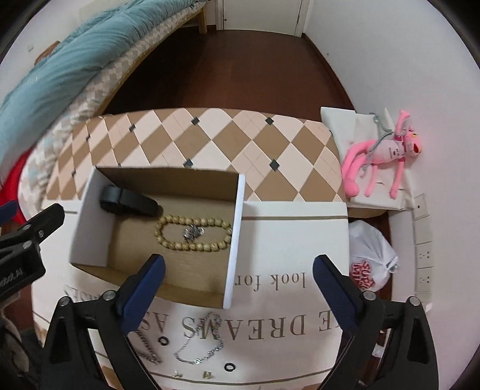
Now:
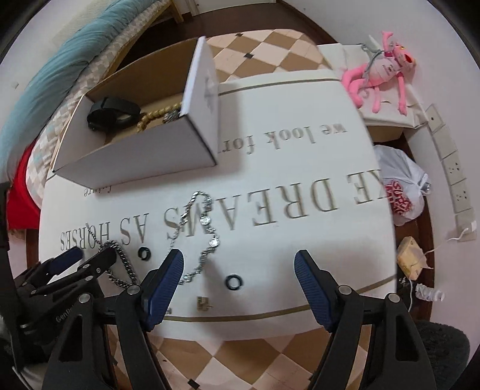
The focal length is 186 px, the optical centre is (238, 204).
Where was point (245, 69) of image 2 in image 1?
[268, 189]
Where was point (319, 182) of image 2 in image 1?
[298, 317]
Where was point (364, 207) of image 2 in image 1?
[323, 333]
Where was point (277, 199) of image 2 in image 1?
[267, 326]
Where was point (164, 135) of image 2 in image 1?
[202, 303]
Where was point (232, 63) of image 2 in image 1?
[257, 172]
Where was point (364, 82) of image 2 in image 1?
[366, 160]
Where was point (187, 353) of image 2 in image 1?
out of view
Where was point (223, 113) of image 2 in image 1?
[240, 245]
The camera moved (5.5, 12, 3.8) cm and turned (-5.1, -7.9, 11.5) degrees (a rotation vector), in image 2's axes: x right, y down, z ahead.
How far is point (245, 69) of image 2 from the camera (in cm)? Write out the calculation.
Same point in image 1: (268, 189)
Lens distortion: too large to triangulate
Depth ≈ 19.1 cm
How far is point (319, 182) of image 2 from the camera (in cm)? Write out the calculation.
Same point in image 1: (298, 317)
Lens distortion: too large to triangulate
Depth ≈ 14.5 cm
